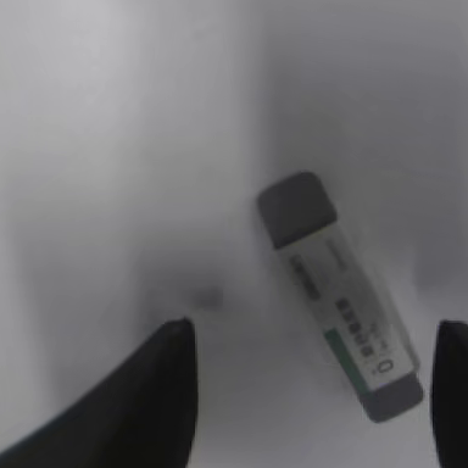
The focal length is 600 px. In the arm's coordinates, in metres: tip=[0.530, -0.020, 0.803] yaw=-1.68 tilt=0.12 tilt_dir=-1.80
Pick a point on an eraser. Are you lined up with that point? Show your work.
Eraser: pixel (339, 295)
Spot straight below the gripper: (302, 312)
Error right in the picture ~ 0.009 m
Error up in the picture ~ 0.004 m
Picture right, in the arm's axes = (cos(yaw), sin(yaw)) = (cos(-1.68), sin(-1.68)) = (-0.109, -0.994)
Picture up, in the arm's axes = (-sin(yaw), cos(yaw)) = (0.994, -0.109)
Move = error right * picture right + error up * picture up = 0.009 * (-0.109, -0.994) + 0.004 * (0.994, -0.109) = (0.003, -0.009) m
New position = tip + move = (0.530, -0.020) + (0.003, -0.009) = (0.533, -0.029) m
Length of the move = sqrt(0.003**2 + (-0.009)**2) = 0.009 m
Lined up (within 0.02 m)? 0.009 < 0.02, so yes
